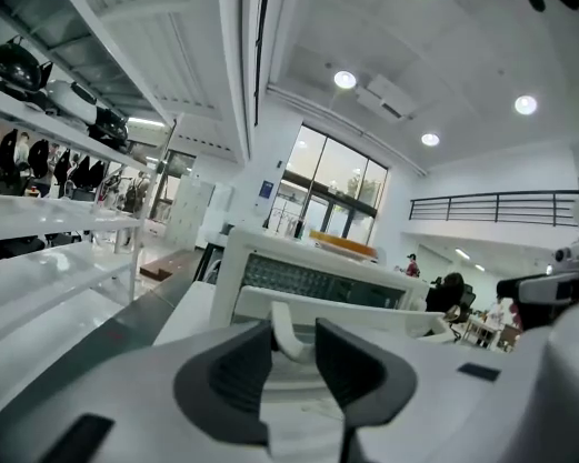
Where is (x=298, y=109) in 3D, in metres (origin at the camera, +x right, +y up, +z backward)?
(0.242, 3.681, -4.420)

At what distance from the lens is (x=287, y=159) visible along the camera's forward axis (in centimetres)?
446.3

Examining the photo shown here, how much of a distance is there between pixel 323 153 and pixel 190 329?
211.78 inches

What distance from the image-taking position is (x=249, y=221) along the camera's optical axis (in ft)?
14.111

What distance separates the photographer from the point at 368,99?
11.331 feet

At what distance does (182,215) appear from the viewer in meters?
3.545

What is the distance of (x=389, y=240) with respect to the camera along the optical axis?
16.832ft

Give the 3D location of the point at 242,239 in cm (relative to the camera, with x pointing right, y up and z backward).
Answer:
(-5.6, -0.9, -19.6)

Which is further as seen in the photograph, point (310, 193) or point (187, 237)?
point (310, 193)

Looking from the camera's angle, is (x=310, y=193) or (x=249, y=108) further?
(x=310, y=193)

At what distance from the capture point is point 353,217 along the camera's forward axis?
517.5 centimetres

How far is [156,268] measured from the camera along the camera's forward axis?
2.182 meters

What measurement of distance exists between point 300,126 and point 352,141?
1706 millimetres

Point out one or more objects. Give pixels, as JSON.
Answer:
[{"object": "white door handle", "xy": [285, 332]}]

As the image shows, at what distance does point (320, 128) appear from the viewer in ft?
15.377

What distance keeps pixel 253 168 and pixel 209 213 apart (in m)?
1.648

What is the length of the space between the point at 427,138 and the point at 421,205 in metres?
2.271
